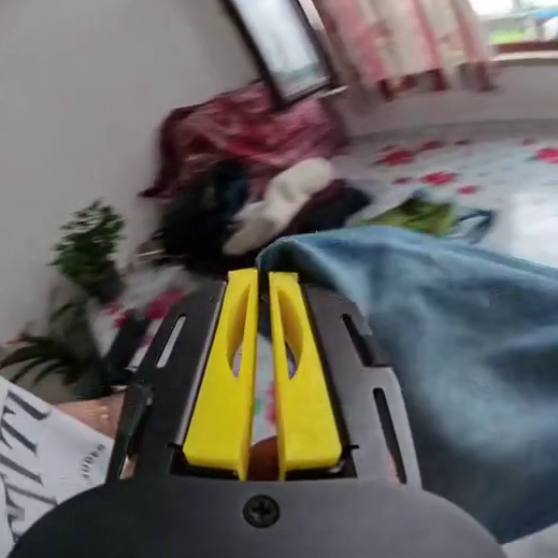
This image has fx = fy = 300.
The 3D distance between pixel (x=156, y=138) and pixel (x=165, y=172) comes to twenty-two centimetres.
From pixel (x=100, y=47) to pixel (x=196, y=63) it is sixty-one centimetres.
Depth-wise, of pixel (x=196, y=63) and pixel (x=100, y=47), the nearer is pixel (x=100, y=47).
From the viewpoint of this photo, pixel (x=165, y=172) is one hundred sixty-three centimetres away.
Pixel (x=384, y=91) and pixel (x=343, y=77) are twenty-six centimetres apart.
Seen from the camera, pixel (x=384, y=91) lies at a depth of one hundred forty-nine centimetres.
Of pixel (x=14, y=196) and pixel (x=343, y=77), the camera is closer to pixel (x=14, y=196).
